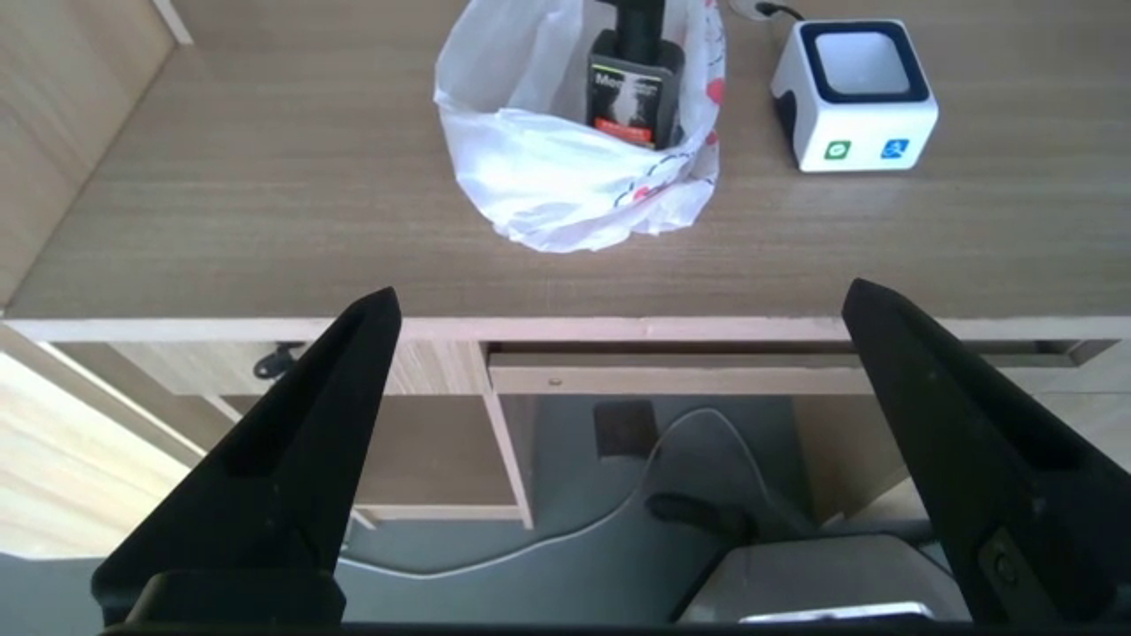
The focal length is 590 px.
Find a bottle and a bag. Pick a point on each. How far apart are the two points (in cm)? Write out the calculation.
Bottle: pixel (633, 59), depth ≈ 39.0 cm
Bag: pixel (571, 188), depth ≈ 39.0 cm
Gap in the image plane ≈ 9.7 cm
Depth gap = 39.0 - 39.0 = 0.0 cm
Straight-line distance = sqrt(gap in the image plane^2 + depth gap^2) = sqrt(9.7^2 + 0.0^2) = 9.7 cm
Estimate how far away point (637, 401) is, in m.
1.138
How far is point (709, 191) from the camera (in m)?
0.429
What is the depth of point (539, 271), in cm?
42.0
